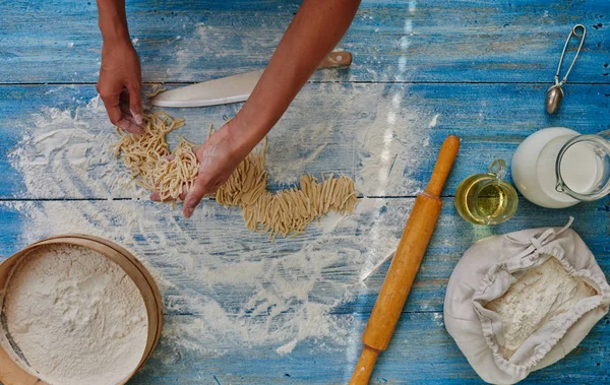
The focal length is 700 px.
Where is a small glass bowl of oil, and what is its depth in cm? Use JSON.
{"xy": [487, 196], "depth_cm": 101.1}
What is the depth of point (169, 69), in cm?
100.6
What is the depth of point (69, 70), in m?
1.004
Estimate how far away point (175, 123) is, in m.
1.000
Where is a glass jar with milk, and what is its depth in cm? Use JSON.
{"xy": [562, 167], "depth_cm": 94.2}
